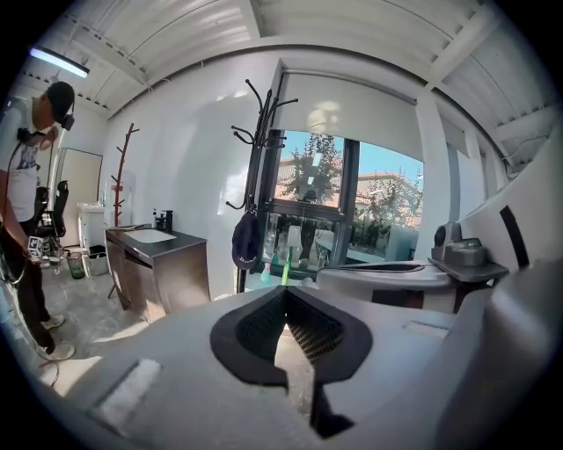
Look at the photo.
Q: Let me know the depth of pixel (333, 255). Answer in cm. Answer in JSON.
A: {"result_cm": 120.0}
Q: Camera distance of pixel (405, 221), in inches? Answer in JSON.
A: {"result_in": 42.2}
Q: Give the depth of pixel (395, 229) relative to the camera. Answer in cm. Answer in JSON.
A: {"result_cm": 110.7}
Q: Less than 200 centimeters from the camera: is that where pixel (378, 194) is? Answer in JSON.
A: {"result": true}
